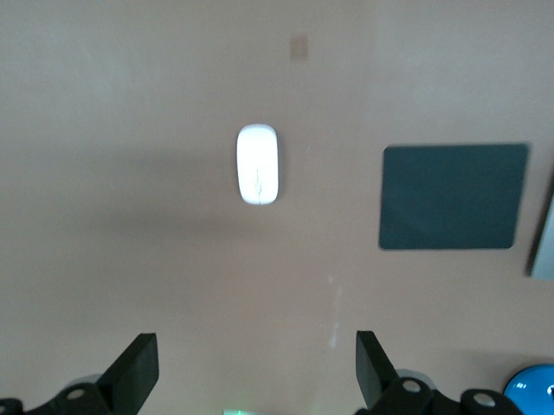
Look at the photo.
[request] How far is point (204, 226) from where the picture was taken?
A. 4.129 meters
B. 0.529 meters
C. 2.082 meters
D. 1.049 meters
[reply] B.
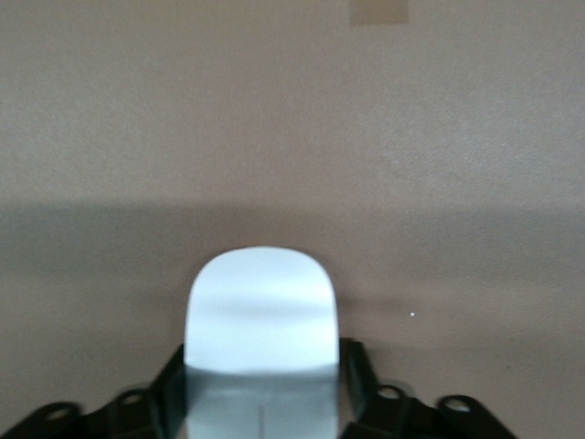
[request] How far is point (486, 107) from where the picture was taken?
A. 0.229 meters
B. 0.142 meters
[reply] B.
